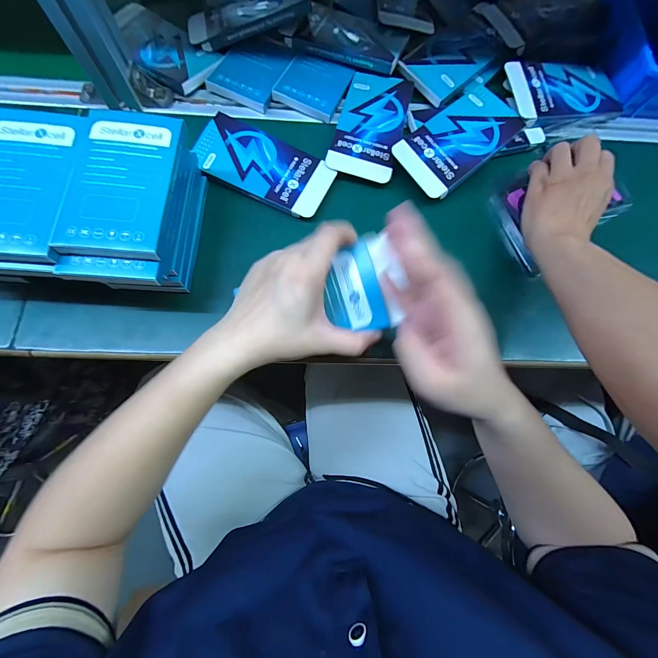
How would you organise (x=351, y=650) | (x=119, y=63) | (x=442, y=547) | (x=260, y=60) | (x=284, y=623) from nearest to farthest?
1. (x=351, y=650)
2. (x=284, y=623)
3. (x=442, y=547)
4. (x=119, y=63)
5. (x=260, y=60)

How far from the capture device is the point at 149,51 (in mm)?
381

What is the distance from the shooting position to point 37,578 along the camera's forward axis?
210mm

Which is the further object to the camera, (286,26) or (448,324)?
(286,26)

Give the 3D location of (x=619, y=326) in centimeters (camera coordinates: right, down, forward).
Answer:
(18.7, -0.1, 19.6)

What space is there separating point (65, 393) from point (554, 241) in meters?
0.752

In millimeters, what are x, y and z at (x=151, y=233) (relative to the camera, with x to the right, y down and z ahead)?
(-141, -76, 243)

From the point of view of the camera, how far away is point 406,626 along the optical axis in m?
0.185

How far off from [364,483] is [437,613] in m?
0.251

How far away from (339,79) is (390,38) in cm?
9.5

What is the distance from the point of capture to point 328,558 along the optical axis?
244 mm

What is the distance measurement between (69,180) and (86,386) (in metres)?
0.452

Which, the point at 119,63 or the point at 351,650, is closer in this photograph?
the point at 351,650

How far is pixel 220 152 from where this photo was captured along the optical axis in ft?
1.130

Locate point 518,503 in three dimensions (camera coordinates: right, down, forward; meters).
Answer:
(0.174, 0.160, 0.280)

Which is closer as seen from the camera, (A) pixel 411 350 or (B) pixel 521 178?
(A) pixel 411 350

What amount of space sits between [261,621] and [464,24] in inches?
26.49

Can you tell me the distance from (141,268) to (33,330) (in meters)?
0.148

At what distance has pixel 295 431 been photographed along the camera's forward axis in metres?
0.595

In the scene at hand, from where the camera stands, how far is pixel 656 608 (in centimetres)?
18.9

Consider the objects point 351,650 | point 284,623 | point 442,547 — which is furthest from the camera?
point 442,547

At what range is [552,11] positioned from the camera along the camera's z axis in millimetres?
402

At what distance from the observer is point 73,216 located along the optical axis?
23.9 centimetres
